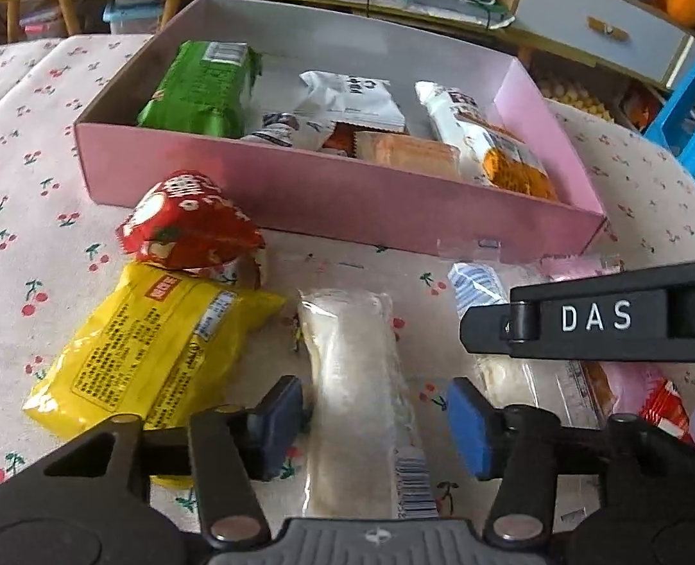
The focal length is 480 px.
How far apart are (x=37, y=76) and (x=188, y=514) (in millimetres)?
325

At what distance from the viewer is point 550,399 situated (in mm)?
160

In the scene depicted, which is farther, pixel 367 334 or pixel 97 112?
pixel 97 112

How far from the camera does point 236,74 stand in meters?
0.222

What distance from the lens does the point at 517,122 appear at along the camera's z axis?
31.3cm

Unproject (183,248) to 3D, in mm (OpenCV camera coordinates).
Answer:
(-56, -12, 158)

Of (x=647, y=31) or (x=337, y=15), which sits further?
(x=647, y=31)

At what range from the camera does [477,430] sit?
106 millimetres

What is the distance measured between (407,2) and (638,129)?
818 mm

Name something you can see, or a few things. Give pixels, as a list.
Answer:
- clear packet (480,284)

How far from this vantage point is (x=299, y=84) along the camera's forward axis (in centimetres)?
31.3

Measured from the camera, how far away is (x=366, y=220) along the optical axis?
211 millimetres

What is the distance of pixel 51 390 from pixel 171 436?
2.61 inches

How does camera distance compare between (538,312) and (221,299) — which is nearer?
(538,312)

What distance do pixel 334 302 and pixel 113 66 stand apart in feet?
0.875

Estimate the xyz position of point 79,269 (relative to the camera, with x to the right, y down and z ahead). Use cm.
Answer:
(-11.3, -0.5, 18.0)

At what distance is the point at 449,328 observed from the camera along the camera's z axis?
0.200 m

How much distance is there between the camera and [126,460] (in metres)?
0.075
